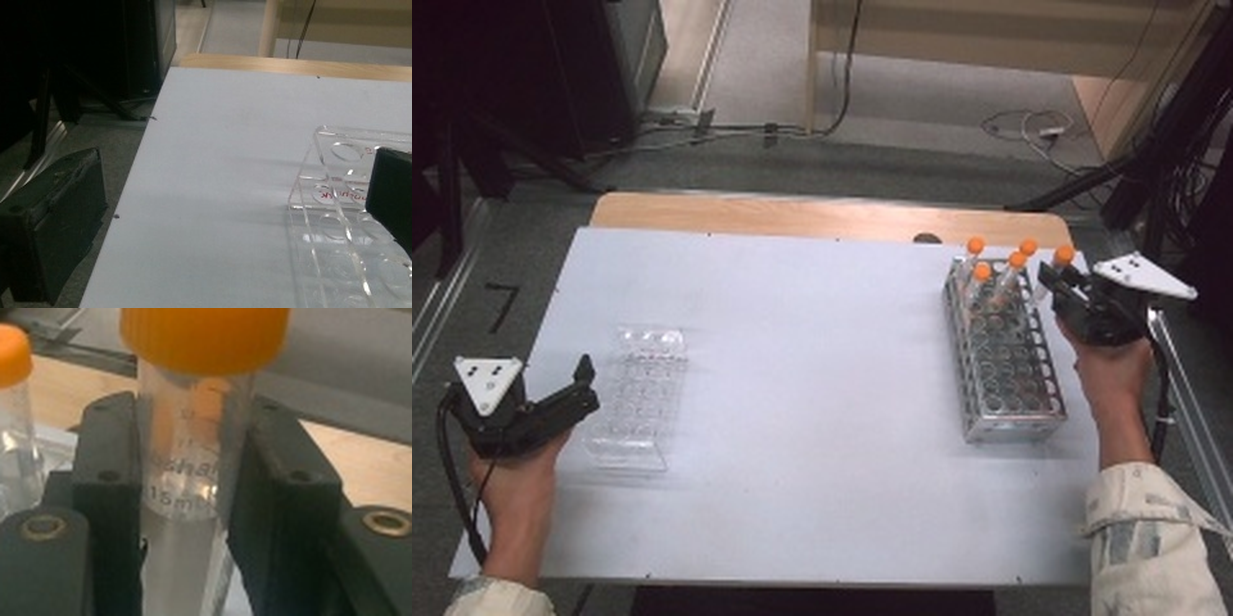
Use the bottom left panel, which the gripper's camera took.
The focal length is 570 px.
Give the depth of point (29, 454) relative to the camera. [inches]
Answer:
It's about 8 inches away.
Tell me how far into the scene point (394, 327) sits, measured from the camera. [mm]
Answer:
Looks like 2117 millimeters.
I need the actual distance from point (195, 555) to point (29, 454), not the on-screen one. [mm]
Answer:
Approximately 119 millimeters.
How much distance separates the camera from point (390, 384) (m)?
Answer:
Its depth is about 1.81 meters.
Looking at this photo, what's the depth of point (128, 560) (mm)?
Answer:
About 78 millimeters.
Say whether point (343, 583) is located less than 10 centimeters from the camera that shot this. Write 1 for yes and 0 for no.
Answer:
1
